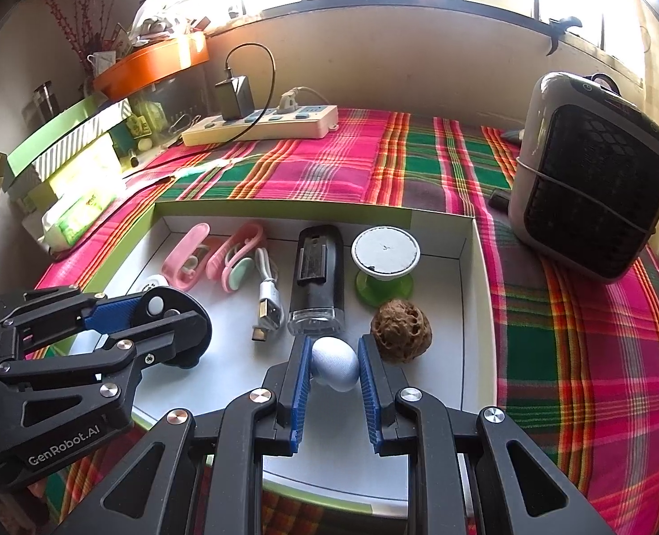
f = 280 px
For this image, determine the depth of the spot at pixel (177, 178). [centimeters] -> 30.1 centimetres.
Checking: how far is the spot at pixel (334, 255) from my camera right now? [centimeters] -> 15.0 centimetres.
So how far away from us is the spot at pixel (260, 225) in this picture? [centimeters] -> 17.6 centimetres.
which is deeper the spot at pixel (404, 328) or the spot at pixel (339, 278) -> The spot at pixel (339, 278).
Measure how far the spot at pixel (155, 128) and the spot at pixel (339, 278) are from each other. [centimeters] -> 53.7 centimetres.
What is the depth value of the spot at pixel (461, 339)? [centimeters] -> 12.9 centimetres.
Depth to the spot at pixel (155, 128), please. [centimeters] -> 42.2 centimetres.
Measure the spot at pixel (177, 178) to the spot at pixel (404, 328), straight line. [centimeters] -> 32.7 centimetres.
